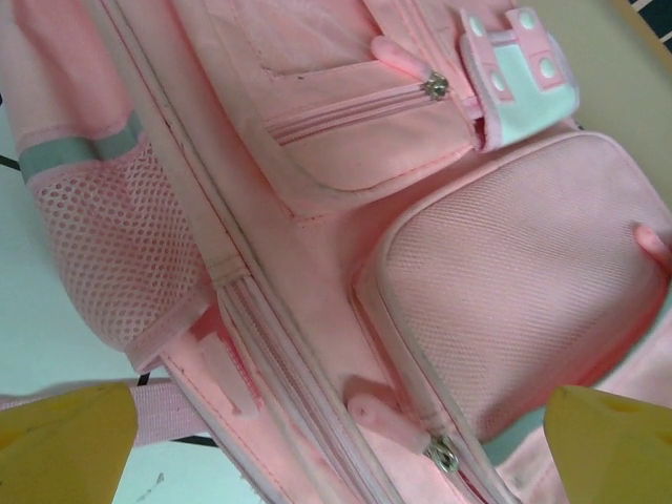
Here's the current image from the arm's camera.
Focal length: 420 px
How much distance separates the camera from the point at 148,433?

roughly 18.7 cm

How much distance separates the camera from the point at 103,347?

roughly 18.7 cm

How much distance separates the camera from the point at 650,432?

roughly 6.9 cm

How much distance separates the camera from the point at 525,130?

roughly 23.6 cm

